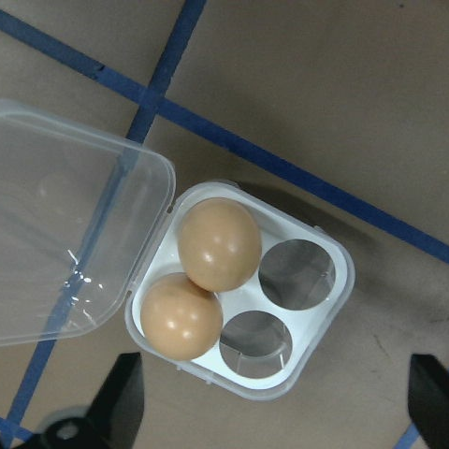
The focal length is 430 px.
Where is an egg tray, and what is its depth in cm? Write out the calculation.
Location: (278, 315)
Opposite edges: (151, 248), (322, 336)
Size in pixels = √((322 - 151)² + (336 - 248)²) = 192 px
True size ≈ 10.4 cm
Depth = focal length × true size / size in pixels = 430 × 10.4 / 192 = 23.3 cm
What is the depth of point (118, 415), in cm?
11.6
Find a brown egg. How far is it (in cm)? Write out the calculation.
Location: (181, 313)
Opposite edges: (145, 295), (215, 343)
Size in pixels = √((215 - 145)² + (343 - 295)²) = 85 px
True size ≈ 4.3 cm
Depth = focal length × true size / size in pixels = 430 × 4.3 / 85 = 21.8 cm
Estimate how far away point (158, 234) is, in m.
0.23
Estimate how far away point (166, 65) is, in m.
0.24
